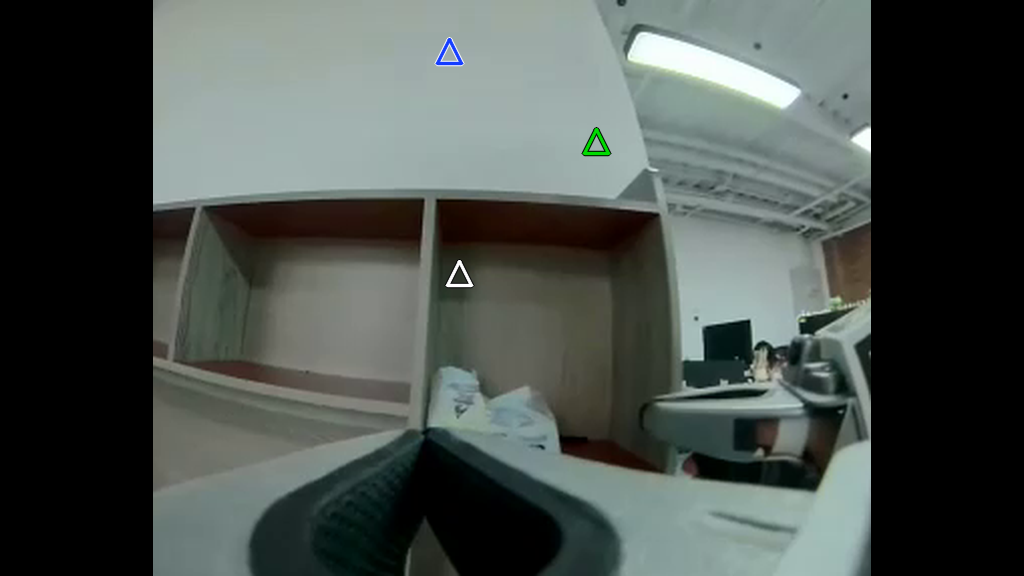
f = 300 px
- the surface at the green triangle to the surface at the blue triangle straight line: 12.9 in.
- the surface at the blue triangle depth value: 19.4 in.
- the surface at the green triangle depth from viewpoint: 19.4 in.
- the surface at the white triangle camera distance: 16.3 in.
